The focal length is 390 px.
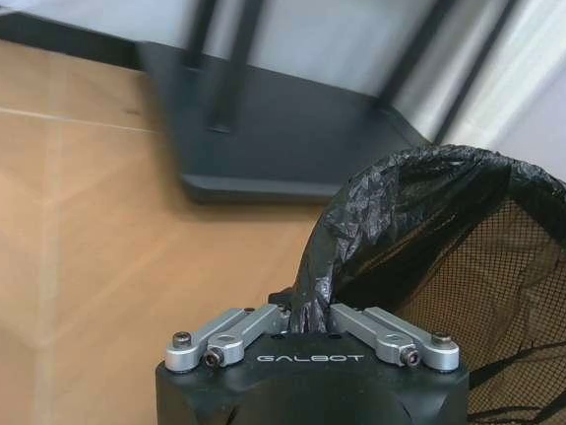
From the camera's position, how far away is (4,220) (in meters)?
0.44

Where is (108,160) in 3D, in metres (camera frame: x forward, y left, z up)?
(0.581, 0.264, 0.079)

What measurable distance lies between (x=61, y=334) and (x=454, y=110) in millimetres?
837

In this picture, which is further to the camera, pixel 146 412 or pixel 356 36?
pixel 356 36

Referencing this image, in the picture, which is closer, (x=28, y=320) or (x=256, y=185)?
(x=28, y=320)

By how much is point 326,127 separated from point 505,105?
59.0cm

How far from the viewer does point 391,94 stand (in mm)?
1000

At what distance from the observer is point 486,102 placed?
3.353 feet

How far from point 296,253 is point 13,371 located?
1.247 ft

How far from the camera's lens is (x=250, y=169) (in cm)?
57.5

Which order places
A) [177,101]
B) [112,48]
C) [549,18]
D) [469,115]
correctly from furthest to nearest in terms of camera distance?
[469,115] > [549,18] > [112,48] > [177,101]

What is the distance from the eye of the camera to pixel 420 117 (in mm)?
1028

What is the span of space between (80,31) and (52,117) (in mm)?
228

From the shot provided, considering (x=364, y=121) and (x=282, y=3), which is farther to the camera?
(x=364, y=121)

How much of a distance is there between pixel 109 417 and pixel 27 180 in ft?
1.05

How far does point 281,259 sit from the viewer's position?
578 millimetres

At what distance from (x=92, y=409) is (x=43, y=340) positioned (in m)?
0.08

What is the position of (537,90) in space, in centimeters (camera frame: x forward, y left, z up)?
(104.9, -69.3, 33.2)

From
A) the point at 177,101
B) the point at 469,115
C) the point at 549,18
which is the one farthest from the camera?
the point at 469,115

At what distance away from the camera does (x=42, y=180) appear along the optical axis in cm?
50.3

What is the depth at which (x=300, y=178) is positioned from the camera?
618mm

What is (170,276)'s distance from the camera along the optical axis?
1.568 feet

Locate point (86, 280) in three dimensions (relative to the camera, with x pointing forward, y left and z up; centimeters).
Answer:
(42.8, 22.0, -7.6)
